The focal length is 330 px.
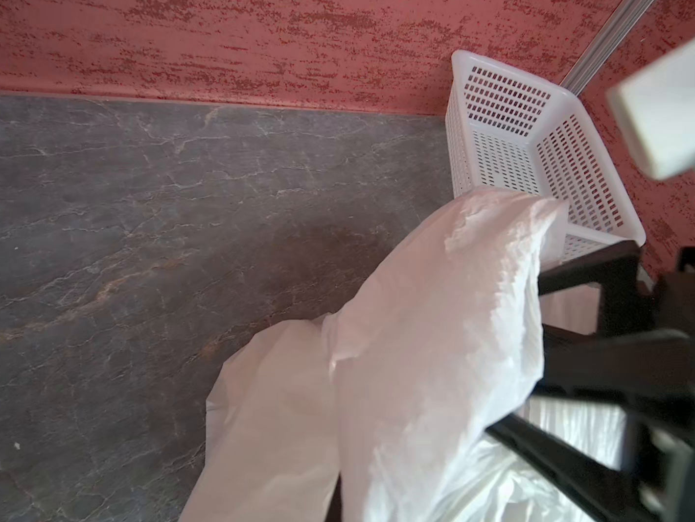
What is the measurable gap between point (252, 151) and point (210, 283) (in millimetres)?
203

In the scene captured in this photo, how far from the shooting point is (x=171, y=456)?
279 mm

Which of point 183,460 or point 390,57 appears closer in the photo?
point 183,460

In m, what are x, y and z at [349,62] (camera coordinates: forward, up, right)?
(0.540, 0.298, 0.006)

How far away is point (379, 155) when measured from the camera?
1.787ft

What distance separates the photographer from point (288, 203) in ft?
1.467

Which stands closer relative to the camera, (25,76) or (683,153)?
(683,153)

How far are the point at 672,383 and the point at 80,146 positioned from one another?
545 mm

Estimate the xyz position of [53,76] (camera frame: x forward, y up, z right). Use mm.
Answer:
(456, 224, -380)

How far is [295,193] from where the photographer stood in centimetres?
45.8

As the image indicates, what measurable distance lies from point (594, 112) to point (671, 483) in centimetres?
82.3

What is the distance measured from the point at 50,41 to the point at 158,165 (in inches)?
7.25

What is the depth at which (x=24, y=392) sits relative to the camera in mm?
281

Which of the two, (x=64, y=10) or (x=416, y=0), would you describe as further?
(x=416, y=0)

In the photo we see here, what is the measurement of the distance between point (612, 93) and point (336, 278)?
33.0 cm

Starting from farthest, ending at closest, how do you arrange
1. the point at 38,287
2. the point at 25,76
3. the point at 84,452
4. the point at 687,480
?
the point at 25,76
the point at 38,287
the point at 84,452
the point at 687,480

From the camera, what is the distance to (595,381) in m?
0.090

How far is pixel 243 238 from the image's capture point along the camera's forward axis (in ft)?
1.319

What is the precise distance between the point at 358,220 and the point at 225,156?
19.8 cm

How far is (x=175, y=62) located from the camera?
476mm

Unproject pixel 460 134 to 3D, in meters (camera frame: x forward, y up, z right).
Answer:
(0.486, 0.176, 0.169)

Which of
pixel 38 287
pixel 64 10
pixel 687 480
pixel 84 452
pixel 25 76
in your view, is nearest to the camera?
pixel 687 480

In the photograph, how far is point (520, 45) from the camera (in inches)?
23.72
